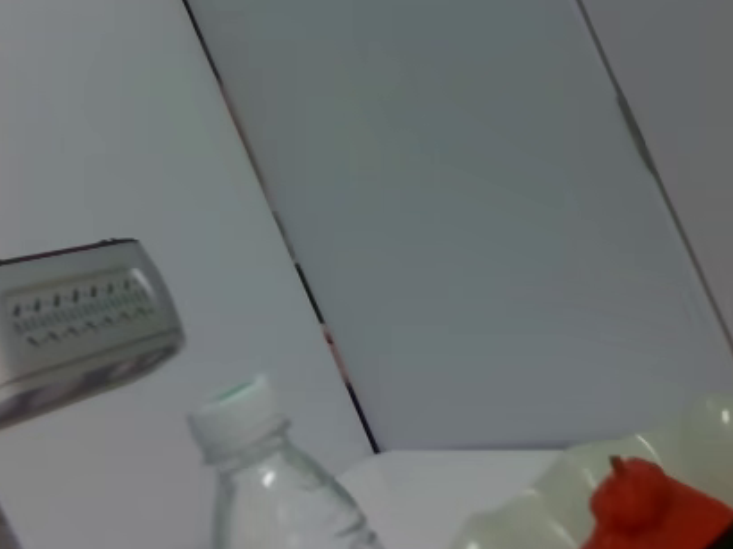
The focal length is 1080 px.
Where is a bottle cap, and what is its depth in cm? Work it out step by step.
Pixel: (240, 415)
Edge pixels: (197, 440), (275, 399)
Size in pixels = √((275 − 197)² + (440 − 399)²) = 88 px
Physical size ≈ 3.0 cm
Depth = focal length × physical size / size in pixels = 1080 × 3.0 / 88 = 36.8 cm
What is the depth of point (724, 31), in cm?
56.2
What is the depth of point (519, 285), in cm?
74.4
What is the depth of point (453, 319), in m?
0.81
